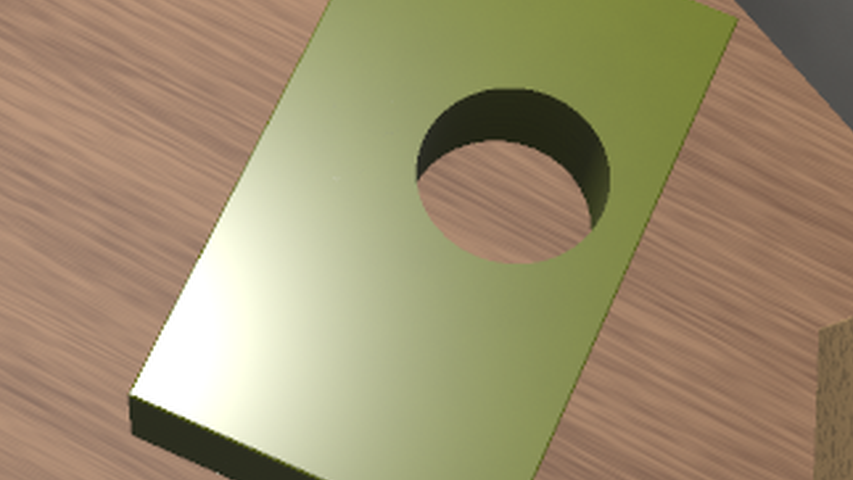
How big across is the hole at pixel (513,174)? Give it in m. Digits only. 0.04
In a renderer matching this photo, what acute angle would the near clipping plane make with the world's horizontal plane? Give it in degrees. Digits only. 24
